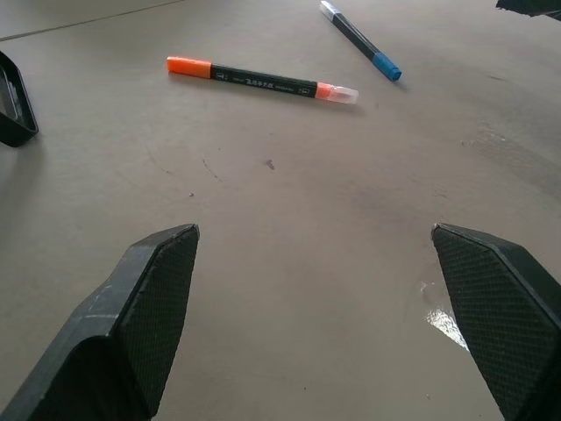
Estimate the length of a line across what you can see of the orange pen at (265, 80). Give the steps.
True size ≈ 13.2 cm
Edge pixels: (167, 62), (357, 97)
Apparent size = √((357 − 167)² + (97 − 62)²) = 193 px
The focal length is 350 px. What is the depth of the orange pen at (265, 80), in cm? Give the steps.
Depth = focal length × true size / apparent size = 350 × 13.2 / 193 = 23.9 cm
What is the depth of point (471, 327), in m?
0.080
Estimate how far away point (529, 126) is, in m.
0.277
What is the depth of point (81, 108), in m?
0.194
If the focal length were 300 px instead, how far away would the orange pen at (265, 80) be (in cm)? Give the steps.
Depth = focal length × true size / apparent size = 300 × 13.2 / 193 = 20.5 cm
